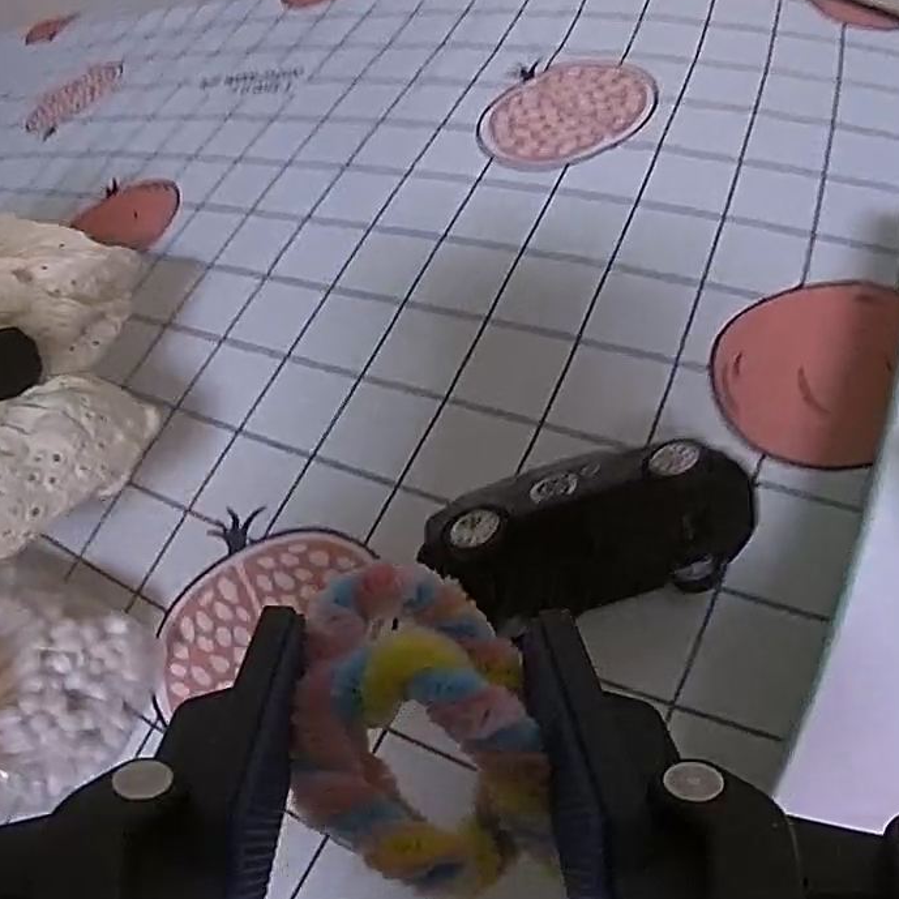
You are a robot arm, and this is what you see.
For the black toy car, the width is 0.03m.
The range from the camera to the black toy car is 0.16m.
